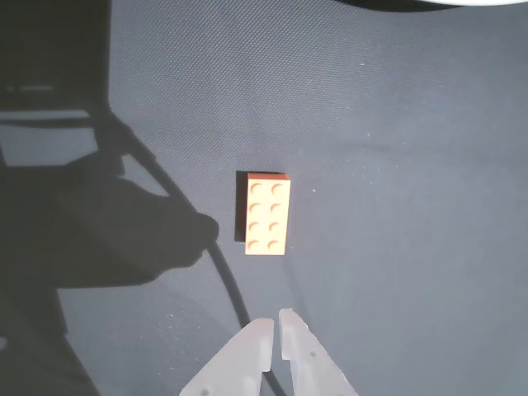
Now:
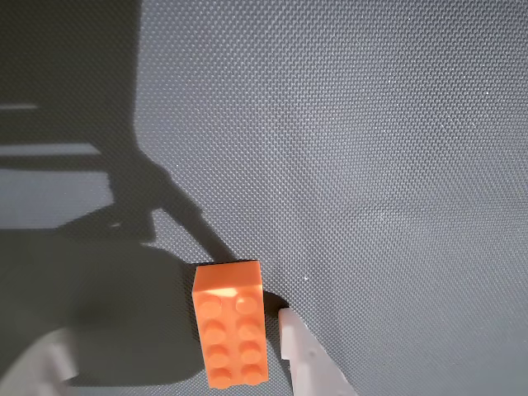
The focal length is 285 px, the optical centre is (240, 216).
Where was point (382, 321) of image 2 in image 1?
[355, 230]
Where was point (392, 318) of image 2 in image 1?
[362, 229]
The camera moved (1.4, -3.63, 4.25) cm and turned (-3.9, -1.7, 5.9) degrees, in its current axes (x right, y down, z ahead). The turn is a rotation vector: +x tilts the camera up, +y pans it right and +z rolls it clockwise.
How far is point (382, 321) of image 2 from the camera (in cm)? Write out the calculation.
In image 1: (355, 230)
Lens distortion: small
Without the rotation = (355, 230) rotated by (3.9, 1.7, -5.9) degrees = (365, 198)
Parallax in y = 198 − 321 = -123 px
Pixels from centre = 198 − 216 = -18 px
Depth = (focal length × move down − pixels from centre × move ahead) ÷ parallax = (285 × (-3.63) − (-18) × 4.25) ÷ (-123) = (-1034.55 − (-76.5)) ÷ (-123) = -958.05 ÷ (-123) = 7.8 cm
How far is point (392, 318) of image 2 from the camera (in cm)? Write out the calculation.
In image 1: (362, 229)
Lens distortion: small
Without the rotation = (362, 229) rotated by (3.9, 1.7, -5.9) degrees = (372, 196)
Parallax in y = 196 − 318 = -122 px
Pixels from centre = 196 − 216 = -20 px
Depth = (focal length × move down − pixels from centre × move ahead) ÷ parallax = (285 × (-3.63) − (-20) × 4.25) ÷ (-122) = (-1034.55 − (-85)) ÷ (-122) = -949.55 ÷ (-122) = 7.8 cm
